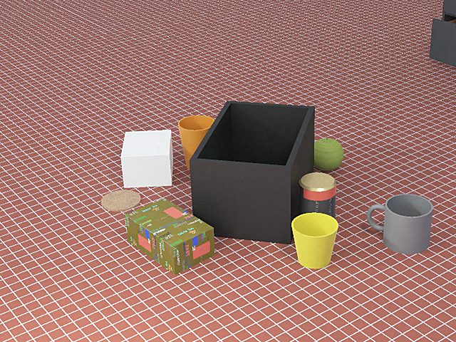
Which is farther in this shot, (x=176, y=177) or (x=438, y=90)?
(x=438, y=90)

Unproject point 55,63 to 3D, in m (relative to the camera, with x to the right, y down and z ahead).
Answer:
(-0.549, -0.342, 2.575)

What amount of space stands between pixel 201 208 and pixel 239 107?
0.304 meters

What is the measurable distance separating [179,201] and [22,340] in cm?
51.6

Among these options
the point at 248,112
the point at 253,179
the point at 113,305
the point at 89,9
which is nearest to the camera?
the point at 113,305

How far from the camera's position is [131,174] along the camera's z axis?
1817 mm

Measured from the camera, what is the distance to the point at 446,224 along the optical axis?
1649mm

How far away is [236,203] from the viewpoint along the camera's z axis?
1.589m

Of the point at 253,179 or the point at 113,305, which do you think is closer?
the point at 113,305

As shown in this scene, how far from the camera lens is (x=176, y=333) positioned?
4.504ft

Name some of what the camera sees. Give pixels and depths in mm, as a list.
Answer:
- box (147, 159): 1800 mm
- can (317, 194): 1576 mm

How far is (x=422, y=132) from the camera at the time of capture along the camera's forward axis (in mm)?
2030

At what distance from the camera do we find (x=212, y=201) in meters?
1.601

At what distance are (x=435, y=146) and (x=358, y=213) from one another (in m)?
0.379

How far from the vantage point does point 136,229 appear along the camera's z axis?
158.6cm

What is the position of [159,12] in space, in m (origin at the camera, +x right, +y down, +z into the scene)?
(-0.258, -0.595, 3.028)

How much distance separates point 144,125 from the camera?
7.001 feet

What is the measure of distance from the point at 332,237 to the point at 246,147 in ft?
1.406
